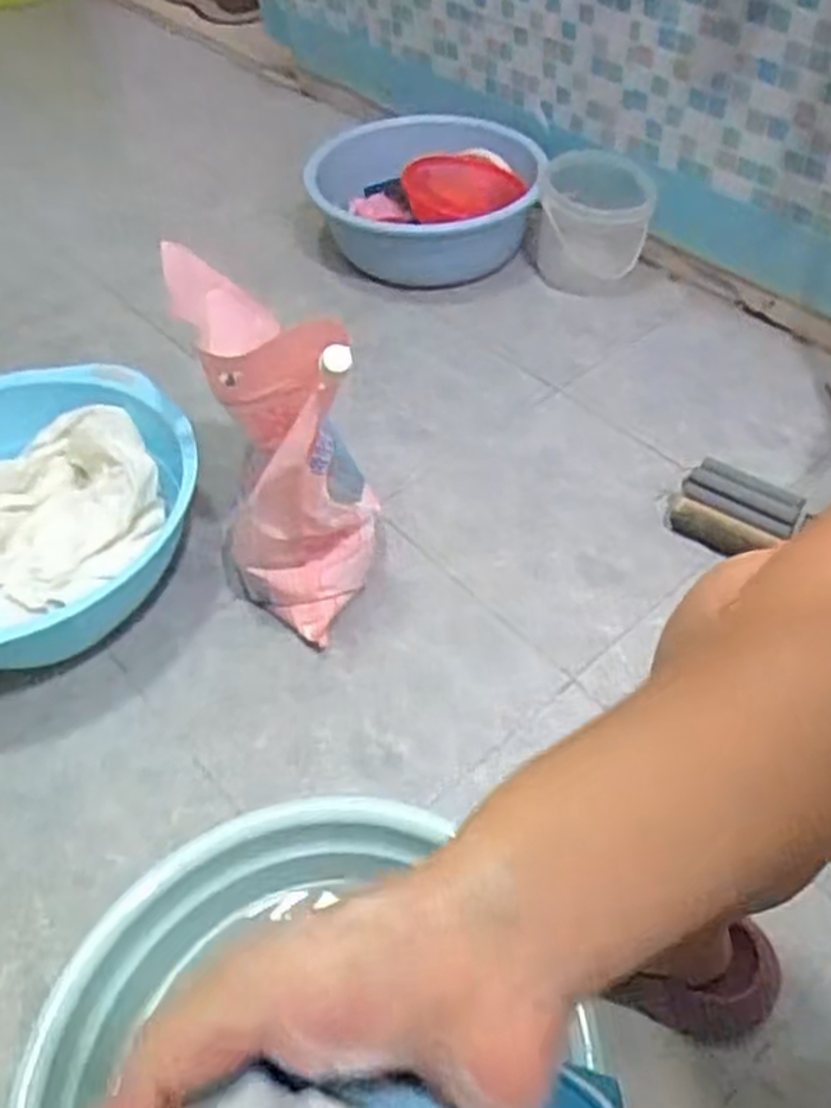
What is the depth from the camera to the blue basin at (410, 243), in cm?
138.5
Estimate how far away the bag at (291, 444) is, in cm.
87.5
